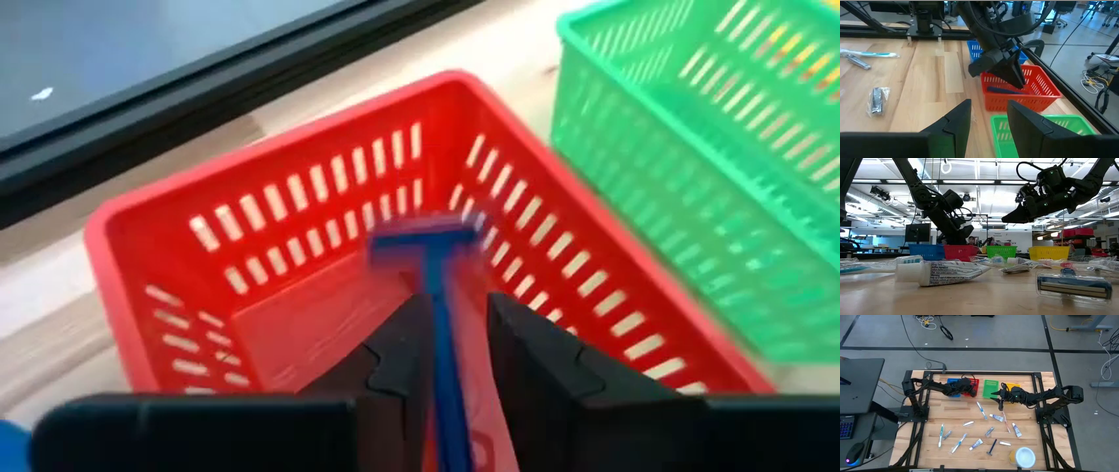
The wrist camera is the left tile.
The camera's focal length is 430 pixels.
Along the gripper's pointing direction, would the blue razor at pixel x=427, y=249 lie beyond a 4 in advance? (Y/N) N
